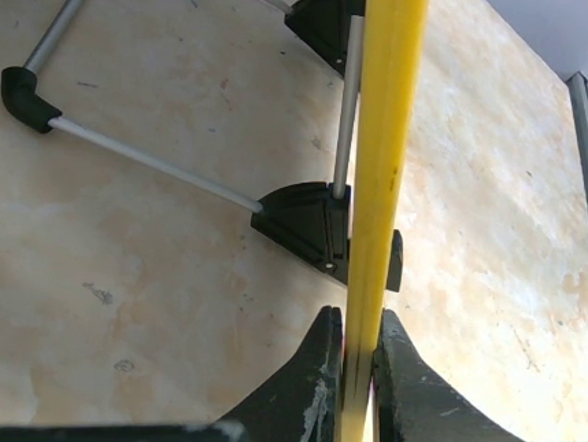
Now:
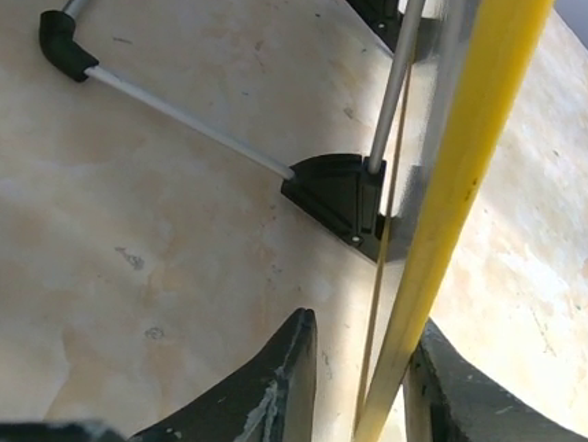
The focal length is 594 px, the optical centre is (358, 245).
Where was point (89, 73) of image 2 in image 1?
[53, 124]
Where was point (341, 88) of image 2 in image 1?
[309, 120]
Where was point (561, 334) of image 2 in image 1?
[544, 350]
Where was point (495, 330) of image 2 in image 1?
[475, 348]
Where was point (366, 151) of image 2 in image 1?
[331, 177]
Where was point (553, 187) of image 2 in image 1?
[528, 206]
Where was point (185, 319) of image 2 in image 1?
[156, 350]
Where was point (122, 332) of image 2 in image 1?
[91, 366]
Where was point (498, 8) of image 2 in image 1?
[375, 9]
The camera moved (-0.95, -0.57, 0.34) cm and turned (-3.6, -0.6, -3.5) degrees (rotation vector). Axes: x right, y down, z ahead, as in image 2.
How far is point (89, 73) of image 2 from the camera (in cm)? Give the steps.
Same point in image 1: (53, 124)
Lens distortion: small
Corrected for the turn = (53, 124) rotated by (3.6, 0.6, 3.5) degrees = (65, 67)
Parallax in x = 65 - 89 = -24 px
Pixels from centre = 65 - 358 = -293 px
Depth = (focal length · move right - pixels from centre · move ahead) / parallax = (594 · (-0.95) - (-293) · 0.34) / (-24) = (-564.3 - (-99.62)) / (-24) = -464.68 / (-24) = 19.4 cm
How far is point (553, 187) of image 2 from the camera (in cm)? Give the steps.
Same point in image 1: (528, 206)
Lens distortion: small
Corrected for the turn = (528, 206) rotated by (3.6, 0.6, 3.5) degrees = (539, 179)
Parallax in x = 539 - 553 = -14 px
Pixels from centre = 539 - 358 = 181 px
Depth = (focal length · move right - pixels from centre · move ahead) / parallax = (594 · (-0.95) - 181 · 0.34) / (-14) = (-564.3 - 61.54) / (-14) = -625.84 / (-14) = 44.7 cm
